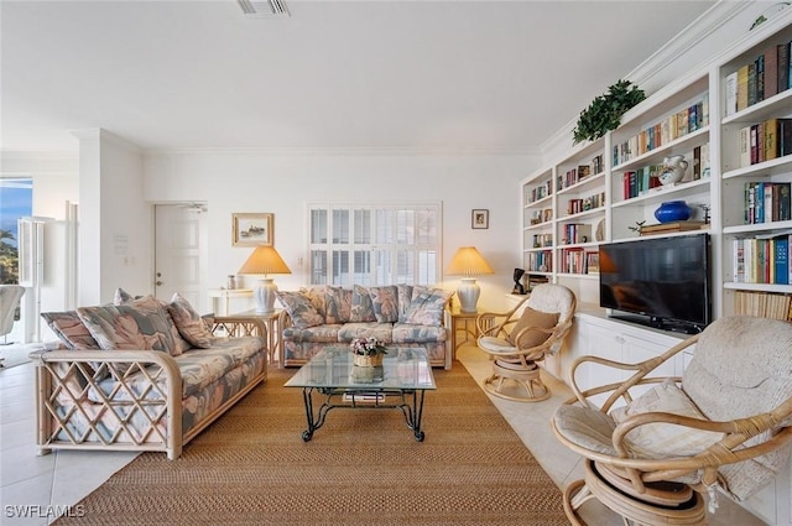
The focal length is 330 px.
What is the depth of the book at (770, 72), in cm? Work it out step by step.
Opposite edges: (770, 47), (770, 96)
Real size ≈ 23.5 cm
Size in pixels = 96 − 47 = 49 px
Distance = focal length × real size / size in pixels = 330 × 23.5 / 49 = 158.3 cm
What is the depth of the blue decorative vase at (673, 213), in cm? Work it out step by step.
Opposite edges: (653, 214), (692, 210)
Real size ≈ 25.4 cm
Size in pixels = √((692 − 653)² + (214 − 210)²) = 39 px
Distance = focal length × real size / size in pixels = 330 × 25.4 / 39 = 214.9 cm
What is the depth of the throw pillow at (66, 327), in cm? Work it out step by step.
Opposite edges: (41, 313), (99, 348)
Real size ≈ 40.2 cm
Size in pixels = √((99 − 41)² + (348 − 313)²) = 68 px
Distance = focal length × real size / size in pixels = 330 × 40.2 / 68 = 195.1 cm
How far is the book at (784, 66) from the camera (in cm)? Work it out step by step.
Opposite edges: (784, 43), (784, 90)
Real size ≈ 21.8 cm
Size in pixels = 90 − 43 = 47 px
Distance = focal length × real size / size in pixels = 330 × 21.8 / 47 = 153.1 cm
